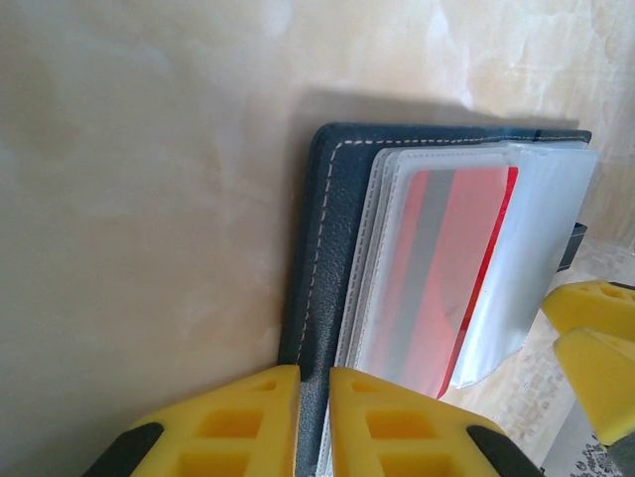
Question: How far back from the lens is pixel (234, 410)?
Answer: 7.0 centimeters.

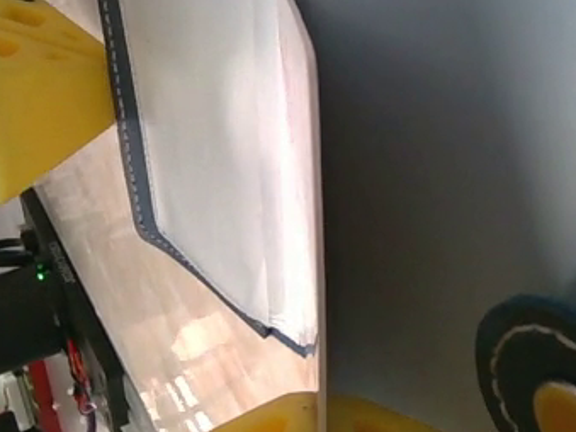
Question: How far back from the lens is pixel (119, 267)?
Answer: 30.3 centimeters.

